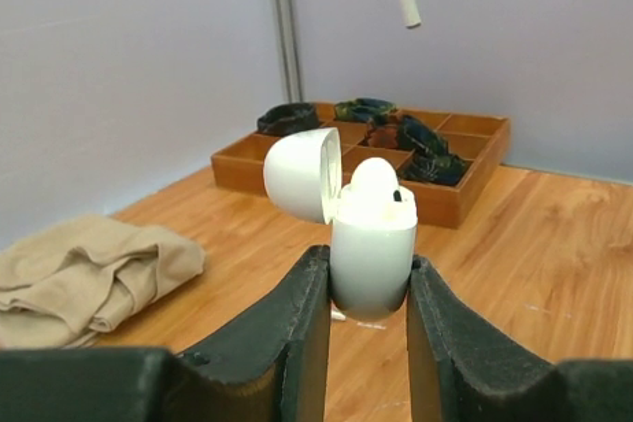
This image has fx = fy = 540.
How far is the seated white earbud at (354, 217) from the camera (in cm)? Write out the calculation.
Physical span ≈ 4.7 cm
Edges: (301, 133), (403, 295)
Span in pixels = √((403 − 301)² + (295 − 133)²) = 191 px
Distance = focal length × physical span / span in pixels = 540 × 4.7 / 191 = 13.3 cm
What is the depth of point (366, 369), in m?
0.42
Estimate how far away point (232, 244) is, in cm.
60.7
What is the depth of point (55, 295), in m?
0.47
